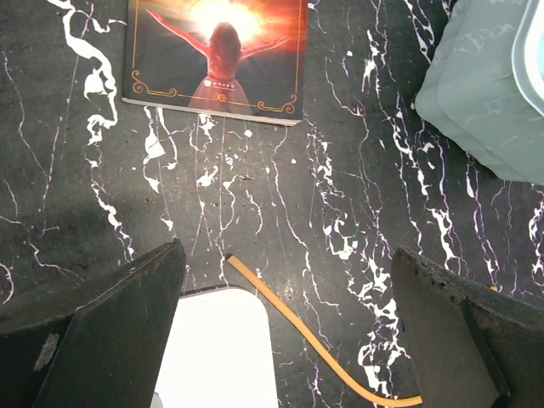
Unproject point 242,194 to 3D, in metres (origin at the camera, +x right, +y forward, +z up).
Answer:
(-0.025, 0.323, 0.008)

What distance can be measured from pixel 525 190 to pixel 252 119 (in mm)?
372

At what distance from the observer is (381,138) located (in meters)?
0.375

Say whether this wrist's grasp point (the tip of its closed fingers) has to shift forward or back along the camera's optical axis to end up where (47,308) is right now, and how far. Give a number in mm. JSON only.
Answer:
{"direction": "back", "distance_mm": 62}

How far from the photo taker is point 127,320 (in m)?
0.101

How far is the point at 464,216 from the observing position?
16.35 inches

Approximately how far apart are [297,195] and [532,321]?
27.3cm

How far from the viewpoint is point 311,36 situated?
347 mm

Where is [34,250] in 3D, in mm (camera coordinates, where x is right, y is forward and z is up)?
(-170, 269, -33)

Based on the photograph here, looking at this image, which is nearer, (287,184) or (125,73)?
(125,73)

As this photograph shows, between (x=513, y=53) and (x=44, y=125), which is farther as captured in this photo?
(x=44, y=125)

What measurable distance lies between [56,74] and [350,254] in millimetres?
289

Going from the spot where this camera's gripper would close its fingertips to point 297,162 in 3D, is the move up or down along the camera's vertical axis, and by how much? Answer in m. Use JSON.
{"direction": "up", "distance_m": 0.057}

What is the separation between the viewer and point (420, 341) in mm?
112

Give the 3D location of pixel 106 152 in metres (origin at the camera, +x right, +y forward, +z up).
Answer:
(-0.125, 0.286, 0.039)

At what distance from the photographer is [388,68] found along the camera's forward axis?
1.243ft

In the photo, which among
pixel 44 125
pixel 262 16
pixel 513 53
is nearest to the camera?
pixel 513 53

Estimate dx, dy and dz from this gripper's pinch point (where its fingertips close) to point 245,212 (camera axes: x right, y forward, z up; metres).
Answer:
(-0.028, 0.175, 0.011)

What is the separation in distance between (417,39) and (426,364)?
0.382 meters

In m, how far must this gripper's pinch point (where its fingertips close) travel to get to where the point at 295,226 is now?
0.192

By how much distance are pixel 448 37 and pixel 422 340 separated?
377 millimetres

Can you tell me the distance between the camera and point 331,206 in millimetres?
354

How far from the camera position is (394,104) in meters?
0.381

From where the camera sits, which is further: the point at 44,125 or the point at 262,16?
the point at 262,16

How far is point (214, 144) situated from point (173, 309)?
0.197 metres

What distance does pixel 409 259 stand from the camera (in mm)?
124

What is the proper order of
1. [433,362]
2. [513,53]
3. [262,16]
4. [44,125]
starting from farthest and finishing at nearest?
[262,16] → [44,125] → [513,53] → [433,362]
